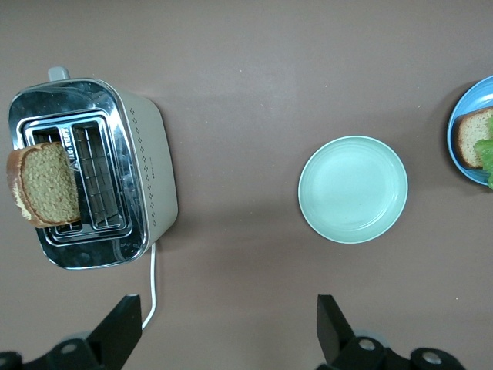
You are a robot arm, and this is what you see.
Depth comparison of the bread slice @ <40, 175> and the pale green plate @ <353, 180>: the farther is the pale green plate.
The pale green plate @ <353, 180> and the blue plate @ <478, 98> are 26.0 cm apart.
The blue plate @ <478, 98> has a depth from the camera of 52.4 cm.
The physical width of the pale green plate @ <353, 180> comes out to 19.8 cm.
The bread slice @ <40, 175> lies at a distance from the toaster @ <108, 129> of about 9.9 cm.
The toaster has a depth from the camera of 37.3 cm.
